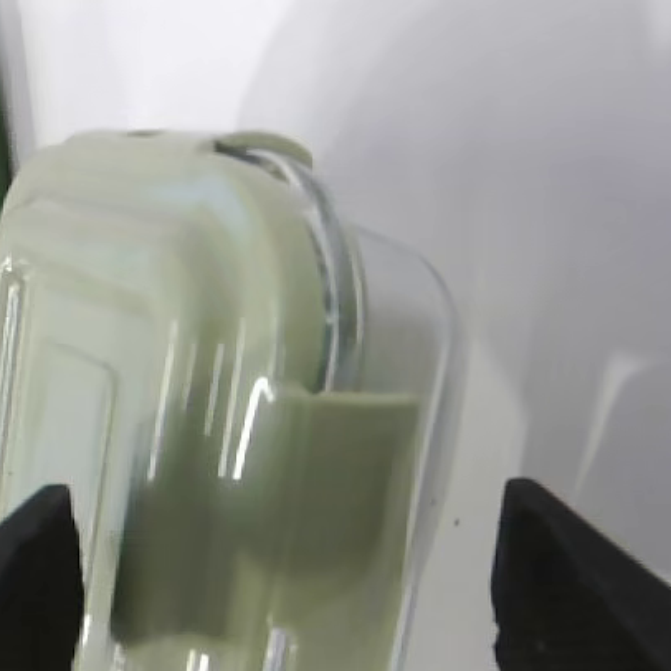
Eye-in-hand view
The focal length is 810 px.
What direction, left or right, puts the gripper in line with the box @ [205, 480]?
=> left
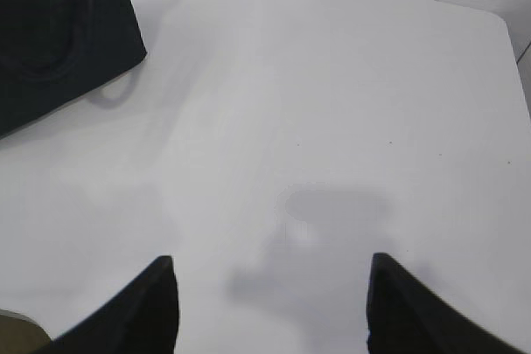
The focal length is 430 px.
What direction, left or right, puts the gripper in line with the bag @ [59, 48]?
=> left
